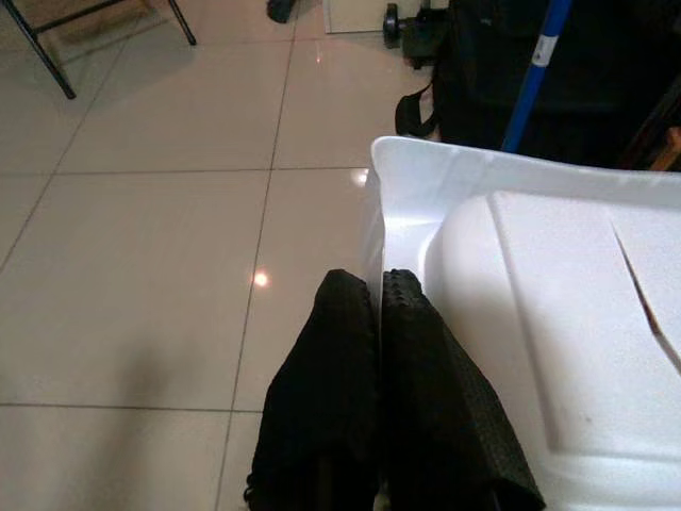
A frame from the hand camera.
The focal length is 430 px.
If I drew a straight line from the spot at (233, 182) to the white foam container seen at (553, 319), how long would it be? A rough figure will do.
Answer: around 34 in
How much deeper does the spot at (190, 47) sit in the image than the spot at (252, 357)? A rough figure will do.
Answer: around 18 in
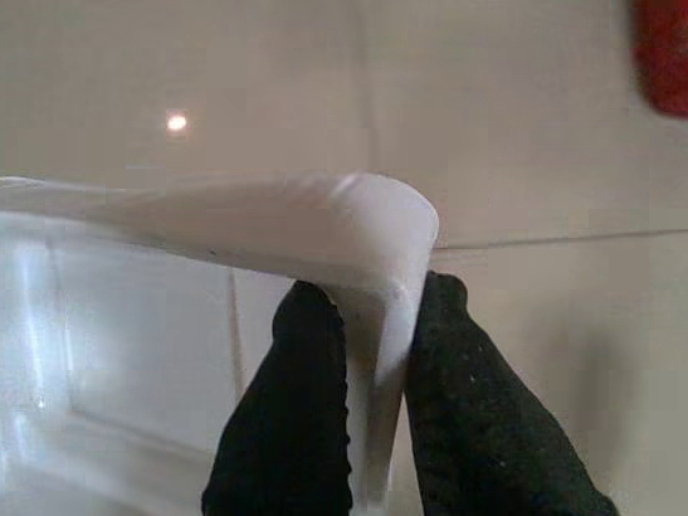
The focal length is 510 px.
If I drew a straight line from the spot at (48, 457) to the white tray seen at (115, 345), how long would it be? A rough figure will do.
Answer: around 2 in
How much deeper does the white tray seen at (115, 345) sit in the image than the spot at (462, 350)? A rough figure will do.
Answer: around 5 in
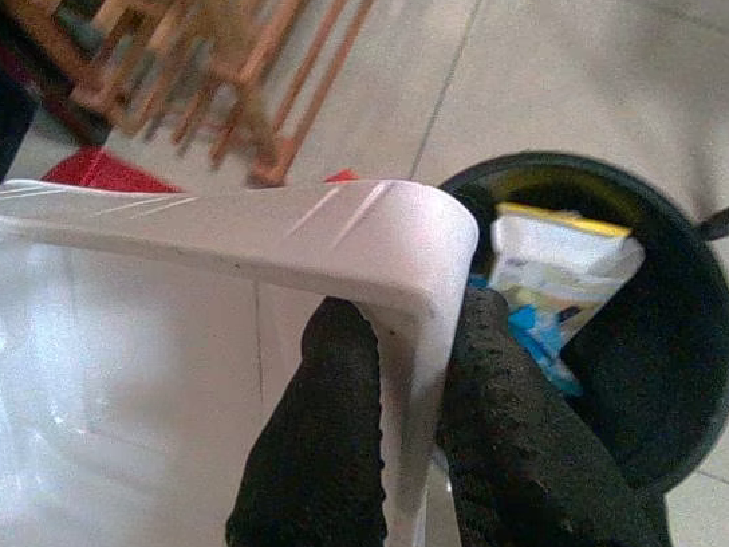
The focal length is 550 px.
If I drew a straight line from the spot at (395, 142) to the spot at (251, 161), how long would it be? A rough figure will do.
Answer: around 7 in
